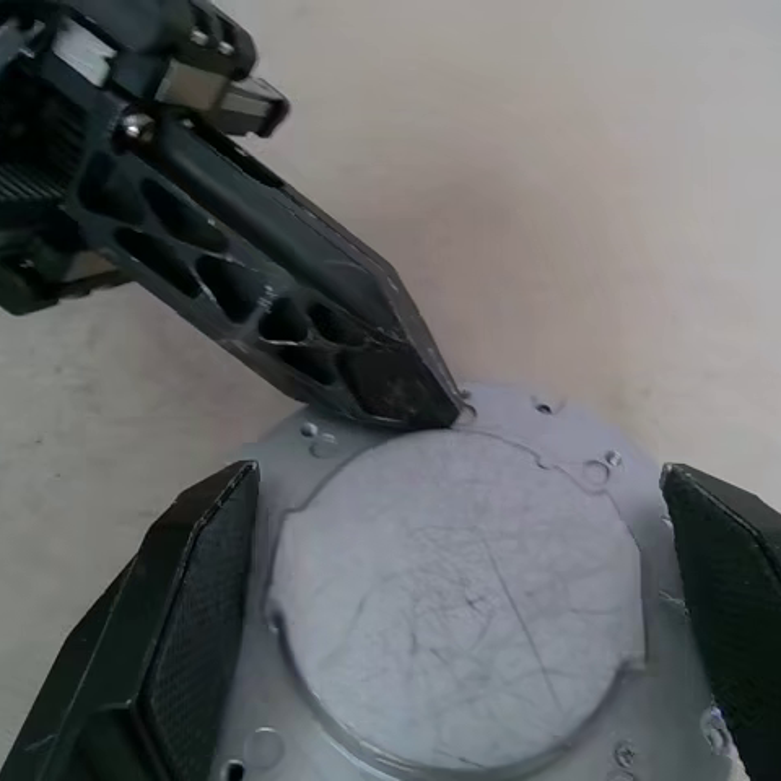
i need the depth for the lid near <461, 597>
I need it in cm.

8.8

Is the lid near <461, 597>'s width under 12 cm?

yes

